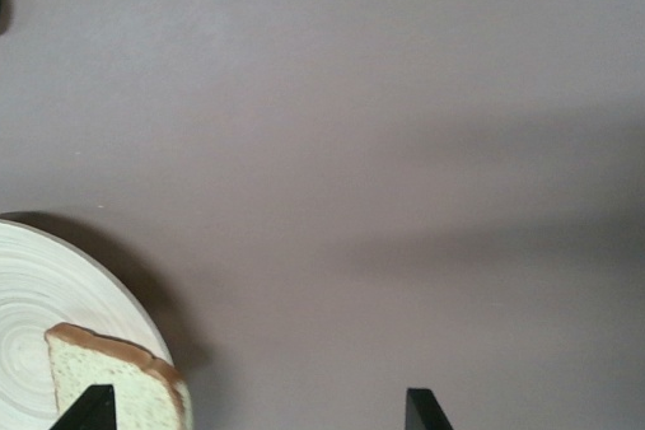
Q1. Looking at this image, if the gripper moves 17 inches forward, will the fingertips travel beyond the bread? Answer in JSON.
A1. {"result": true}

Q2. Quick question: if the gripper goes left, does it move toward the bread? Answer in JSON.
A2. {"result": true}

